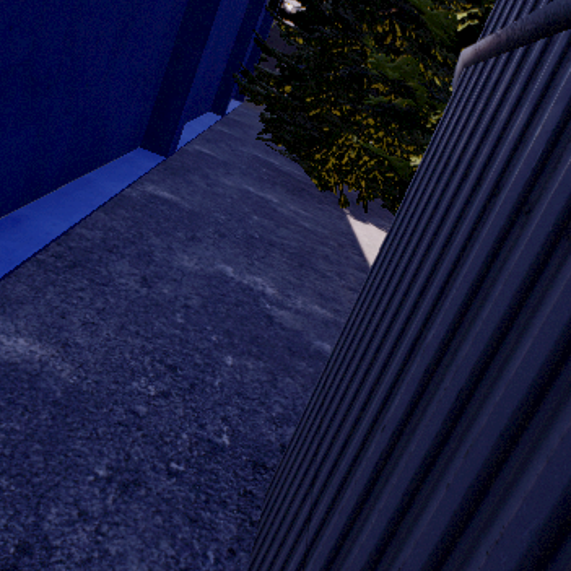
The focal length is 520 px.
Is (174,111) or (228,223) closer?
(228,223)

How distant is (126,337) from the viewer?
435 centimetres

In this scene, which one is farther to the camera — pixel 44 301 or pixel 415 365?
pixel 44 301

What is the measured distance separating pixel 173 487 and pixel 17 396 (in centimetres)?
110

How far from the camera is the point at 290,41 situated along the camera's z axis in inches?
550

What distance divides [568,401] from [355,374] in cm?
133

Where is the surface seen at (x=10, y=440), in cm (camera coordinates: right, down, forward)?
(-144, 81, 310)

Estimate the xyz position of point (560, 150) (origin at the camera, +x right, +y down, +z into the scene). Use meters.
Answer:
(0.60, -0.29, 1.04)

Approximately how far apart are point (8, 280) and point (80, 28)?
101 inches

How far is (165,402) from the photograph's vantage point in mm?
3807

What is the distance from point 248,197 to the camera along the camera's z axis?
32.7 feet

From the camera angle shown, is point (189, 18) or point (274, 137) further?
point (274, 137)

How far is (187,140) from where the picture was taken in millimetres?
12498

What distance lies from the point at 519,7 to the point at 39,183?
534 cm

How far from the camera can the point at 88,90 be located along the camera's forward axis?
6.13 metres

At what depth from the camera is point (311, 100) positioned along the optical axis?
40.4ft

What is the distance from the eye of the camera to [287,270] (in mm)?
7130

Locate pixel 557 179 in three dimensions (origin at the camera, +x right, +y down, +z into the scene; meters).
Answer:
(0.58, -0.22, 1.02)

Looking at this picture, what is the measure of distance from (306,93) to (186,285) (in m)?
8.00

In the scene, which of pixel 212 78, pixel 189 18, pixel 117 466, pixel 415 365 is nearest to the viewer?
pixel 415 365

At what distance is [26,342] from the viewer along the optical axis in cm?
387

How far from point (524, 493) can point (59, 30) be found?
17.4 feet

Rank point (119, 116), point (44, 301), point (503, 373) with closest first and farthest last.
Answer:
point (503, 373)
point (44, 301)
point (119, 116)
